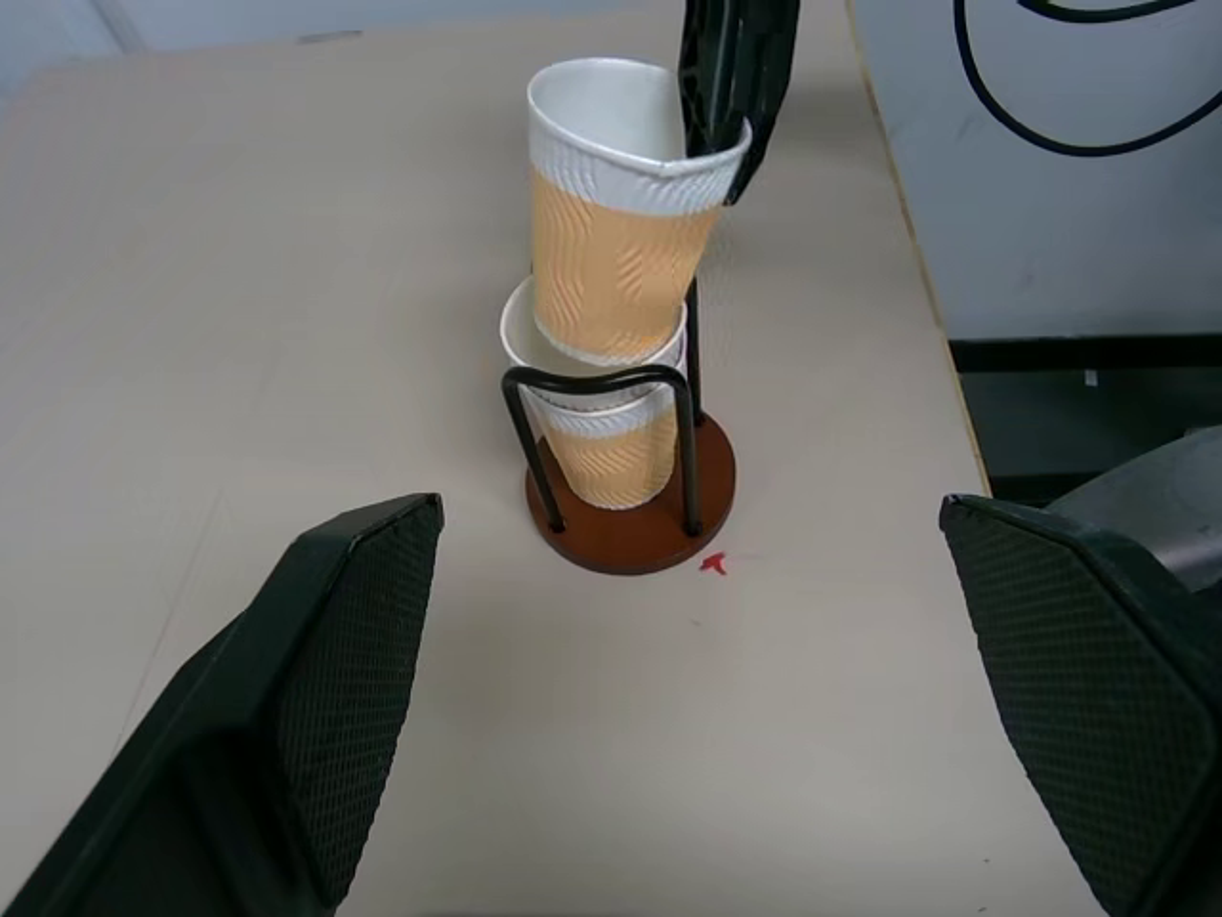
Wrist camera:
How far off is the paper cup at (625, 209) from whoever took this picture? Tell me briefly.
In this image, the depth of the paper cup at (625, 209) is roughly 22 centimeters.
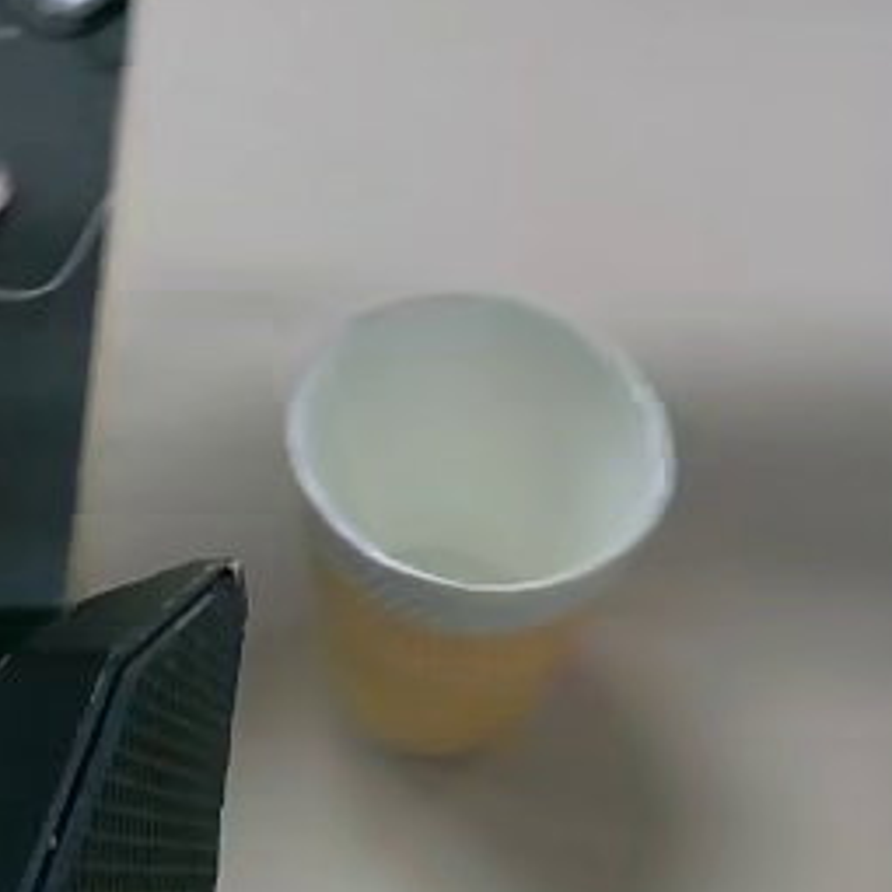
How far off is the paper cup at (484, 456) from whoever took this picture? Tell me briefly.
In this image, the depth of the paper cup at (484, 456) is roughly 31 centimeters.
